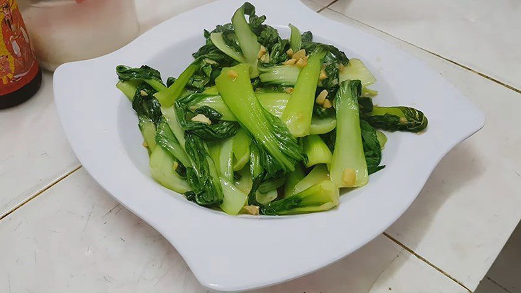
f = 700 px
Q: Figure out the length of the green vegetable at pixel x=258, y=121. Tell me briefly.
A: 8.4 cm.
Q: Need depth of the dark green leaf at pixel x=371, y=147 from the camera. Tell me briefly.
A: About 49.6 cm from the camera.
